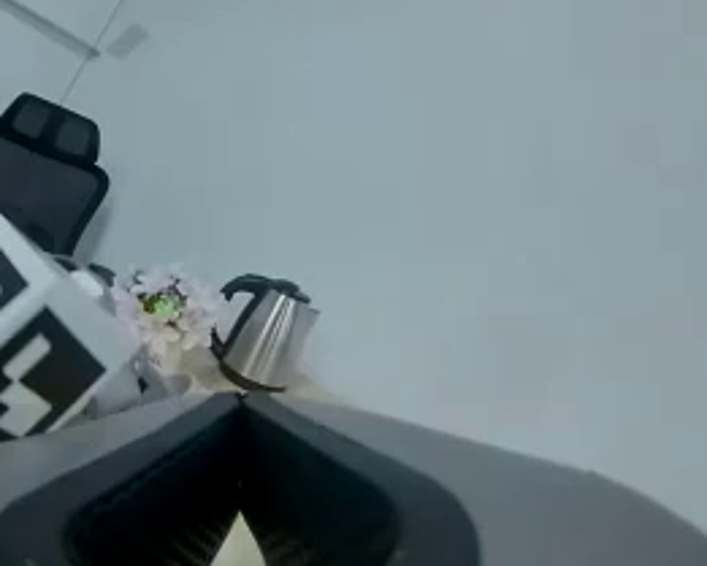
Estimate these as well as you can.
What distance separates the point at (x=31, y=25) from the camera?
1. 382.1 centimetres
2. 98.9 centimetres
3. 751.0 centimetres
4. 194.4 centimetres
2. 98.9 centimetres
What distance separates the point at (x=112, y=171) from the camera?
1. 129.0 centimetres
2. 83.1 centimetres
1. 129.0 centimetres
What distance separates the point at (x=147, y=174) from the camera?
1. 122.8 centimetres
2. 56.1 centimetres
1. 122.8 centimetres
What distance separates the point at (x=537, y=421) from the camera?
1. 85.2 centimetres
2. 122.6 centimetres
1. 85.2 centimetres
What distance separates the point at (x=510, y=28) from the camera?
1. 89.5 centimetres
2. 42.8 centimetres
1. 89.5 centimetres
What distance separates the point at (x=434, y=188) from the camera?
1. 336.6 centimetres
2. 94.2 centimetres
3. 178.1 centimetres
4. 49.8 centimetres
2. 94.2 centimetres
